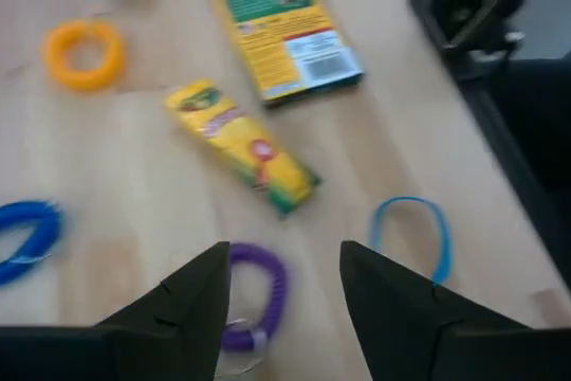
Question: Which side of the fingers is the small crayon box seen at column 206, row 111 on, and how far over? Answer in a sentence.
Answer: It's 3.9 centimeters left.

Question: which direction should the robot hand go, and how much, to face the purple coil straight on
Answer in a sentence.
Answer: 1.5 centimeters left and 3.7 centimeters down should do it.

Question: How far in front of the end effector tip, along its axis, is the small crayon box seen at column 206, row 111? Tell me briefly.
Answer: About 9.8 centimeters.

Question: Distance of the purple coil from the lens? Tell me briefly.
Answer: Looks like 18.3 centimeters.

